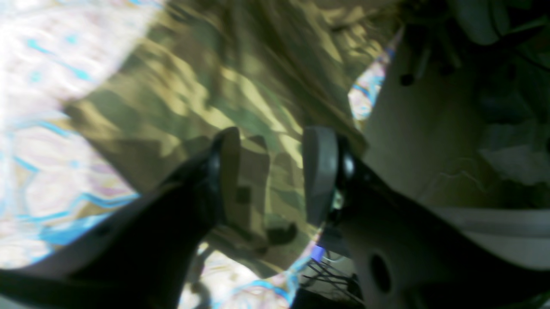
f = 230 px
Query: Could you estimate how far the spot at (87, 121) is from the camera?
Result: 17.8 centimeters
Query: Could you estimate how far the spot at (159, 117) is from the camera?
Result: 20.2 centimeters
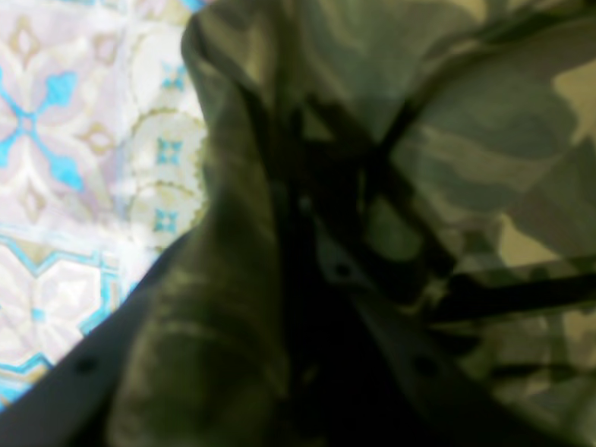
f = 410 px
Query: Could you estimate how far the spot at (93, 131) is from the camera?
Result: 15.3 centimeters
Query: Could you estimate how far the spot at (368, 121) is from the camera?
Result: 13.3 centimeters
